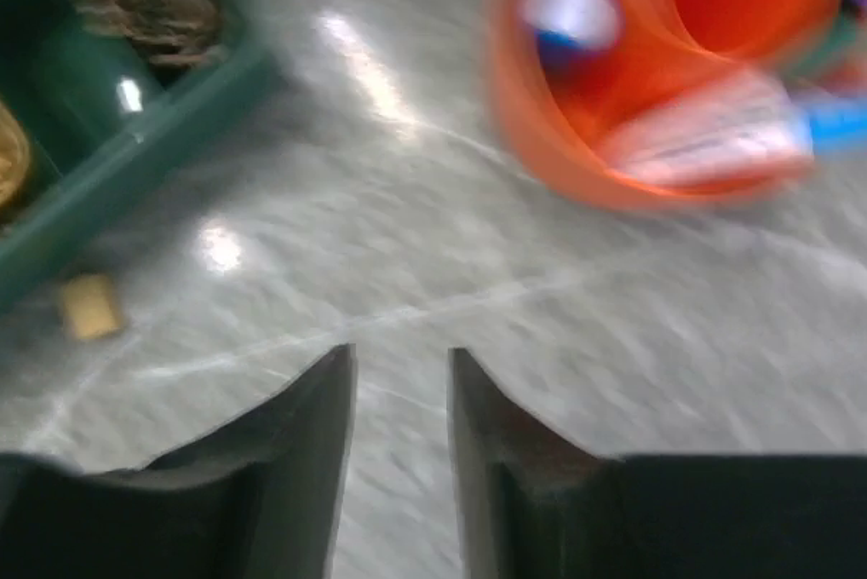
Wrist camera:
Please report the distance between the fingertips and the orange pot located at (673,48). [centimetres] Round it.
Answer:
15 centimetres
